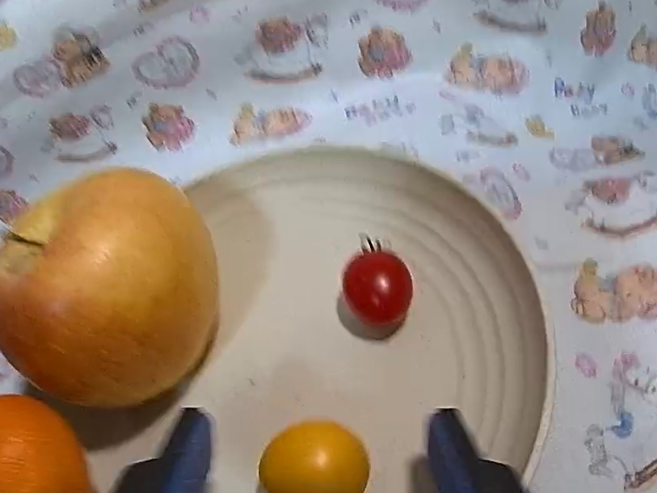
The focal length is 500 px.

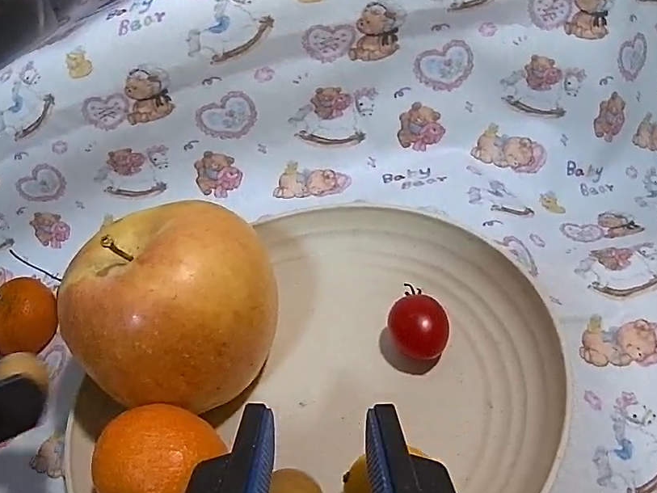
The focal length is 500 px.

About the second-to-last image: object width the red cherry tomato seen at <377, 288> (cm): 2.6
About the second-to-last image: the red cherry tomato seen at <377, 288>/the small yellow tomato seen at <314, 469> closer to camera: small yellow tomato
